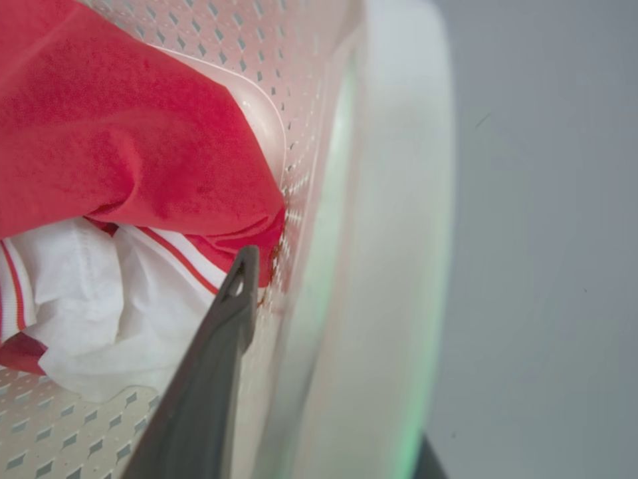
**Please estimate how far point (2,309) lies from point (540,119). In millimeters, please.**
462

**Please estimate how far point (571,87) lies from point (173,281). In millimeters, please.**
426

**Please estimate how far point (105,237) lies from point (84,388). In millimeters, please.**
87

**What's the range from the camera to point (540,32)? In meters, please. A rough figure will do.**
0.35

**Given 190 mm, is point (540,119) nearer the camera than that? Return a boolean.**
false

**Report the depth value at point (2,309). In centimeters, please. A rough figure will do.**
15

